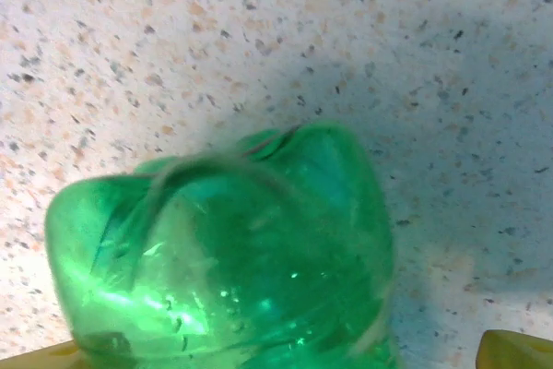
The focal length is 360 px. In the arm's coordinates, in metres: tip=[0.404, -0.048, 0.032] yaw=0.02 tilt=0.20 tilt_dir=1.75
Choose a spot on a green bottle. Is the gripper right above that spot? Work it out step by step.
Green bottle: at (229, 286)
Spot straight below the gripper: (301, 349)
Error right in the image ≈ -0.013 m
Error up in the image ≈ 0.027 m
Image right, in the arm's axes = (cos(yaw), sin(yaw)) = (cos(0.02), sin(0.02)) = (1.000, 0.020)
Image up, in the arm's axes = (-sin(yaw), cos(yaw)) = (-0.020, 1.000)
Move = error right × image right + error up × image up = -0.013 × (1.000, 0.020) + 0.027 × (-0.020, 1.000) = (-0.014, 0.027) m
Goal = tip + move = (0.404, -0.048) + (-0.014, 0.027) = (0.390, -0.021) m
Length of the move = √((-0.014)² + 0.027²) = 0.030 m
Lined up (within 0.02 m)? 0.030 ≥ 0.02, so no
